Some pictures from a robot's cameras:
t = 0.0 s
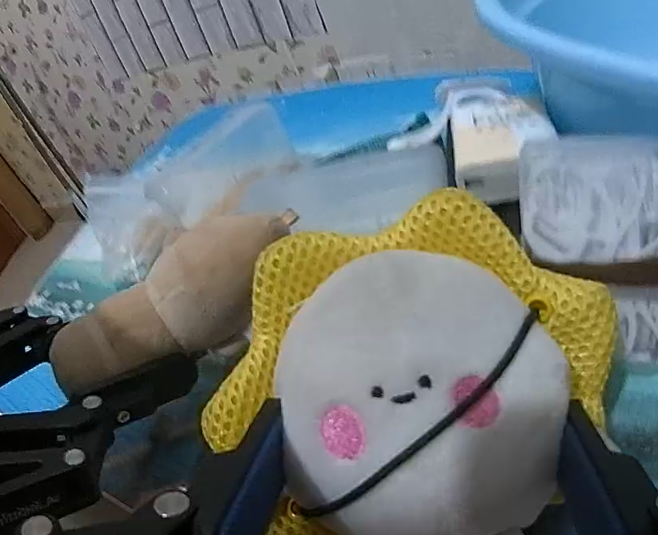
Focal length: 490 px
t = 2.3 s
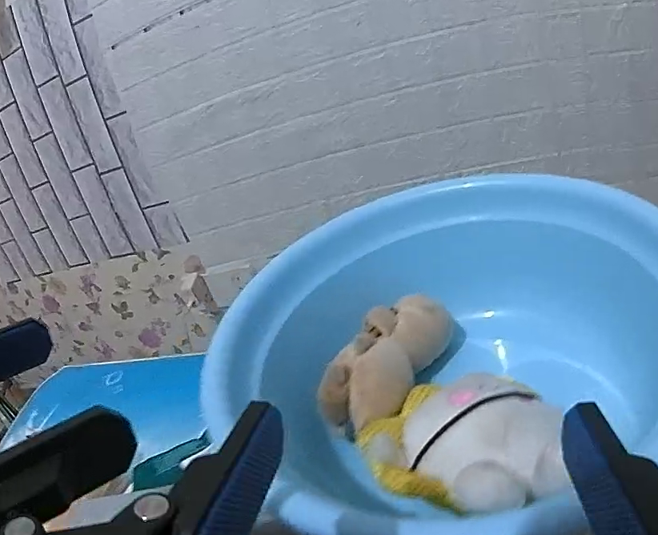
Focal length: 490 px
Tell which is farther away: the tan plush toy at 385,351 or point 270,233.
point 270,233
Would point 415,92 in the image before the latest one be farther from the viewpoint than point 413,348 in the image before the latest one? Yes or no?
Yes
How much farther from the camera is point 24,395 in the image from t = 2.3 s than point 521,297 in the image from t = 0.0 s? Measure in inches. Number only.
51.3
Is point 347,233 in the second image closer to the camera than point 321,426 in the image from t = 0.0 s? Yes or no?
No
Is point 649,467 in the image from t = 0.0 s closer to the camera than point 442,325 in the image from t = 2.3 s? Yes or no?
Yes
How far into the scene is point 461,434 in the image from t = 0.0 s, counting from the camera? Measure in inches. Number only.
3.7
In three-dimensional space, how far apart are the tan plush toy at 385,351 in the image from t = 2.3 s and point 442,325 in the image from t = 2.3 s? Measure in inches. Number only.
1.9
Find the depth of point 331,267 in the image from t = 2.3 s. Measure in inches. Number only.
12.5
